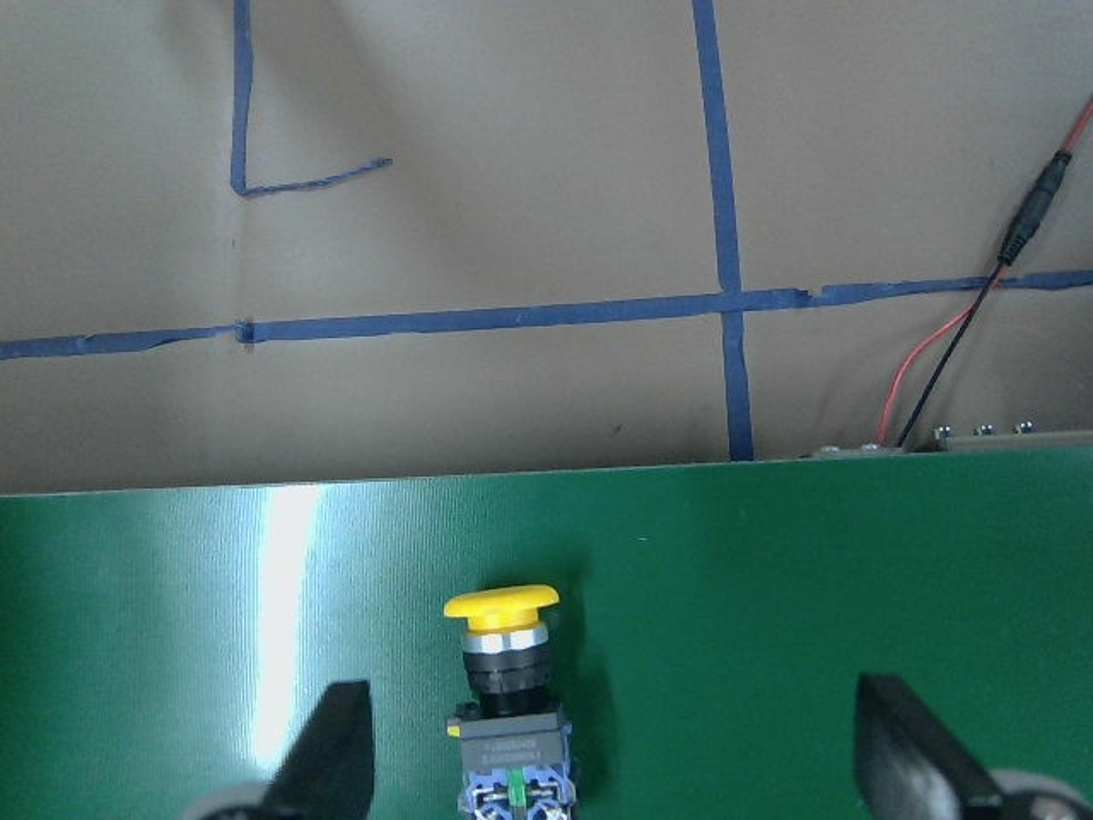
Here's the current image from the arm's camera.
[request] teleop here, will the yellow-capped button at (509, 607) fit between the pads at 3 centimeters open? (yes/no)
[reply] yes
